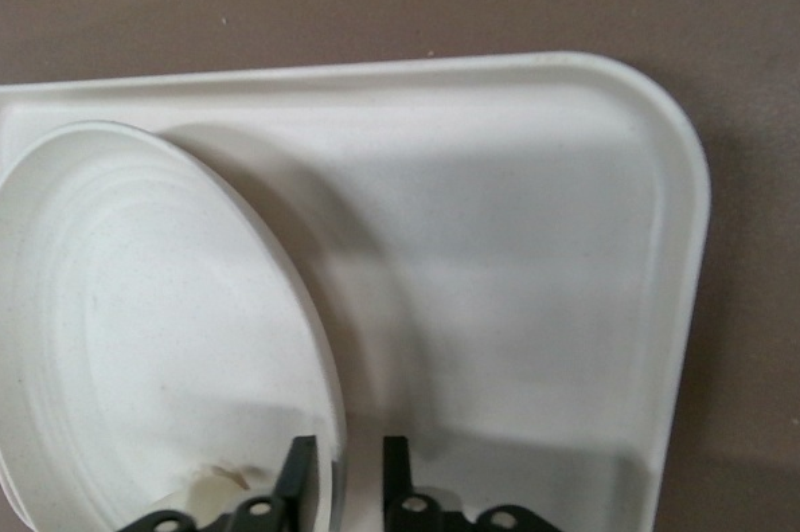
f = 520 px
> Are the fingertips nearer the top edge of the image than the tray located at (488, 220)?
No.
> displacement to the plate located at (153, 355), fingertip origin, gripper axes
8cm to the left, 2cm up and 5cm forward, relative to the hand.
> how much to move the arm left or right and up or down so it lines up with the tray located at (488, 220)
4cm to the right and 8cm up should do it.
